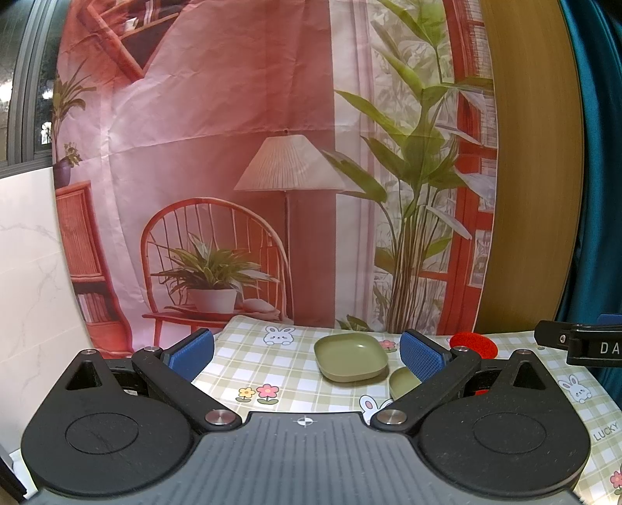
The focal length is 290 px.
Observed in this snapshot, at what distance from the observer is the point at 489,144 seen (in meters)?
0.536

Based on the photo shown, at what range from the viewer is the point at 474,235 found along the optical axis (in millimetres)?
618

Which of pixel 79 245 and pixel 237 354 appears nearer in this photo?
pixel 237 354

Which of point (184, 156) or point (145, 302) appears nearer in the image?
point (184, 156)

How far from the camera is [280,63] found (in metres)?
0.519

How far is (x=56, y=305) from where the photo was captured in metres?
0.754

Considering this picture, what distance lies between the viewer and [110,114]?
0.562m

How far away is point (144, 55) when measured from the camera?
507mm

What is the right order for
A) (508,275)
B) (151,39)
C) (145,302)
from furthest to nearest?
1. (145,302)
2. (508,275)
3. (151,39)

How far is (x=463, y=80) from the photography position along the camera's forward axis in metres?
0.493

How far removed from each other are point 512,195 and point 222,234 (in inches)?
29.39

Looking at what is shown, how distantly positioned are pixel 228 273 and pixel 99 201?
0.429m

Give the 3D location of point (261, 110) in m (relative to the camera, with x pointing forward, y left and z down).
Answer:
(0.561, 0.095, -0.327)

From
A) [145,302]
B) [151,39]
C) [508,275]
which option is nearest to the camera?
[151,39]

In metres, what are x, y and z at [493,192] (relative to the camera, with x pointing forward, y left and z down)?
(0.574, -0.448, -0.166)

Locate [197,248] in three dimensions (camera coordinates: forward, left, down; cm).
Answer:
(70.2, 27.4, -3.6)

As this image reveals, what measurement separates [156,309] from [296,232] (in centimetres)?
49.5

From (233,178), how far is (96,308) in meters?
0.641

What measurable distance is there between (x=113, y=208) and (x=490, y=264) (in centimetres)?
103.2

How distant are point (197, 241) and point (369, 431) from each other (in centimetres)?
70.5

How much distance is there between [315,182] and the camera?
2.021ft

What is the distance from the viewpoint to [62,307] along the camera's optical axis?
77.0 centimetres

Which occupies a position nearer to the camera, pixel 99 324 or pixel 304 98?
pixel 304 98
